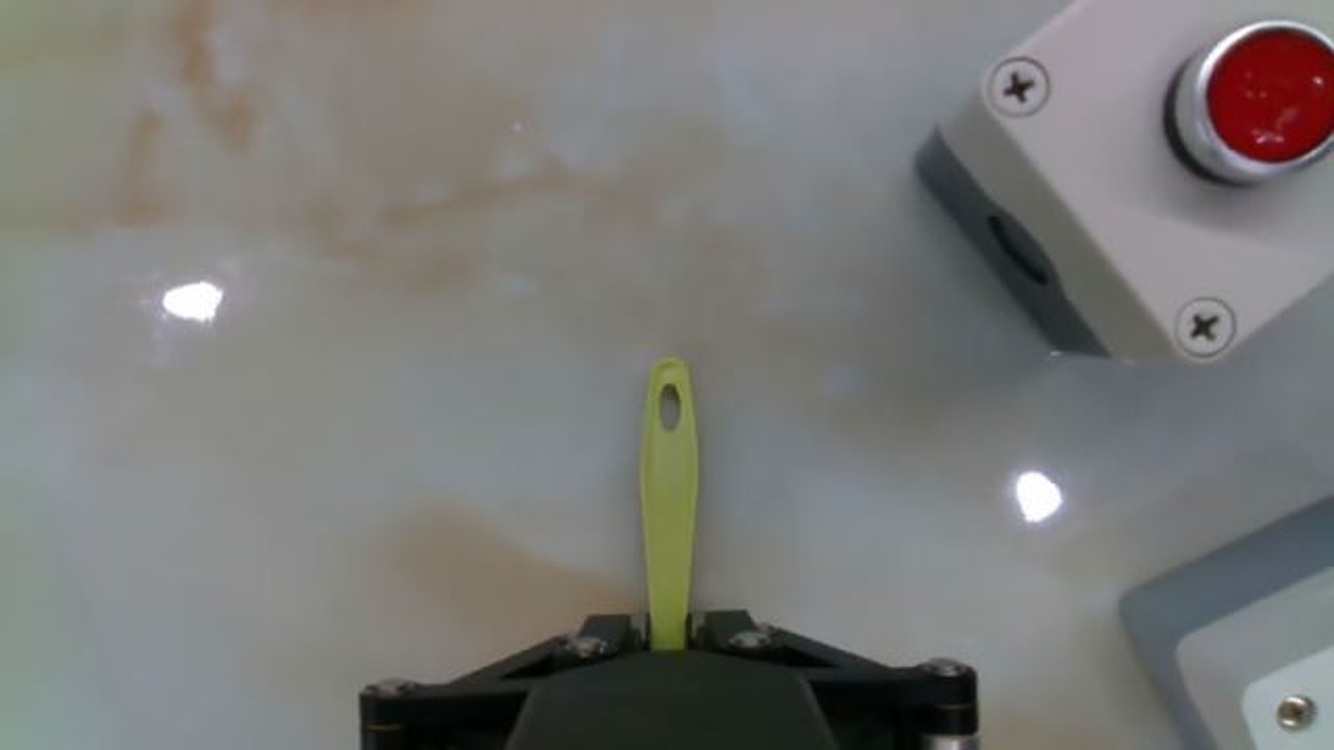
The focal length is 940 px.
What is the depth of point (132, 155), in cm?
28.6
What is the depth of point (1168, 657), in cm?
24.3
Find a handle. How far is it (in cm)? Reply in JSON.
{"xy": [670, 465], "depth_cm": 27.2}
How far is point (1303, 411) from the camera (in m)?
0.263
